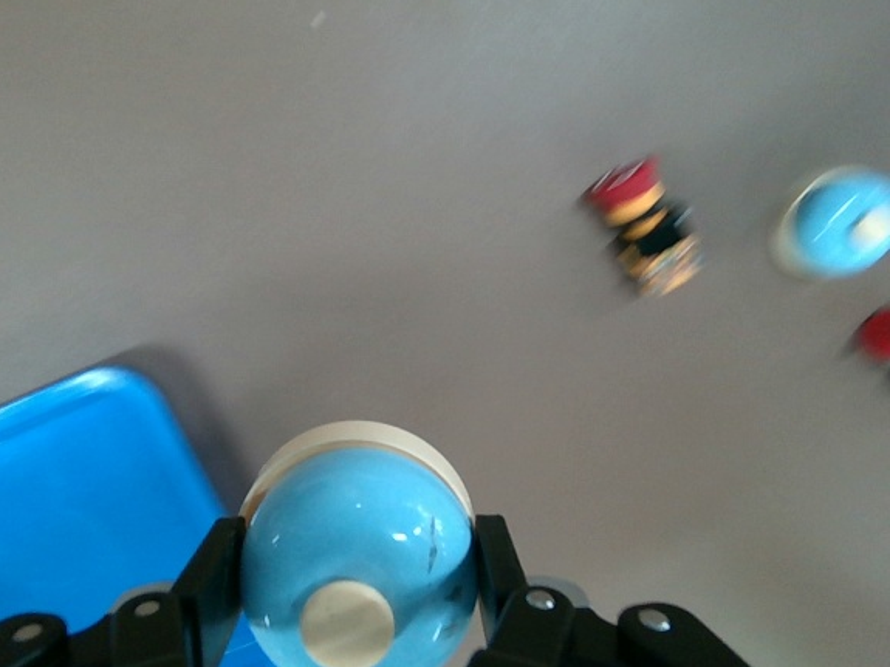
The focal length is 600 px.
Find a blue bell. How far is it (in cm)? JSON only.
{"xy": [358, 570], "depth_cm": 12.4}
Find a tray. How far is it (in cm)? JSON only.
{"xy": [39, 494], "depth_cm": 41.5}
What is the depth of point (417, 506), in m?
0.13
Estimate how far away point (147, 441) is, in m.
0.41
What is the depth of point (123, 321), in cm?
39.3
